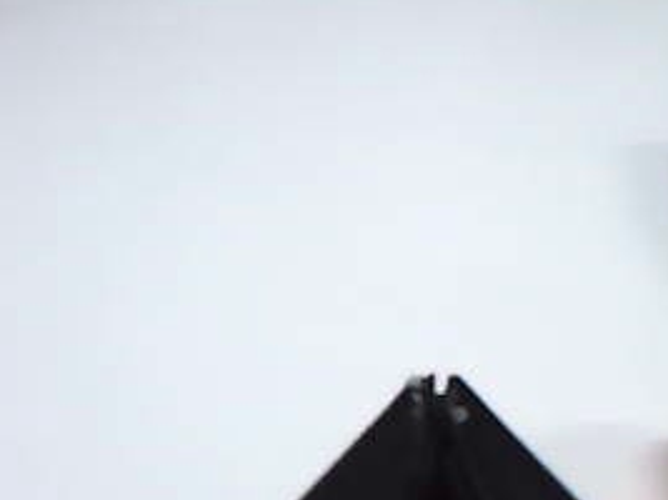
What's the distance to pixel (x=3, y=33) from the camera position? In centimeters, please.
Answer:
Pixel (x=3, y=33) sits about 41.6 centimeters away.
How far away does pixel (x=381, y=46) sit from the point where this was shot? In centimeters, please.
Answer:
Approximately 45.7 centimeters.
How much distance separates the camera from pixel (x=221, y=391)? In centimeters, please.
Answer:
I'd say 28.7 centimeters.
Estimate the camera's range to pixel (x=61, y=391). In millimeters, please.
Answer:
Close to 280 millimeters.
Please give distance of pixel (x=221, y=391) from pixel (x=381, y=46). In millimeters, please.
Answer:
approx 212 millimeters
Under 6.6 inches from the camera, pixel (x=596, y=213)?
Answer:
No
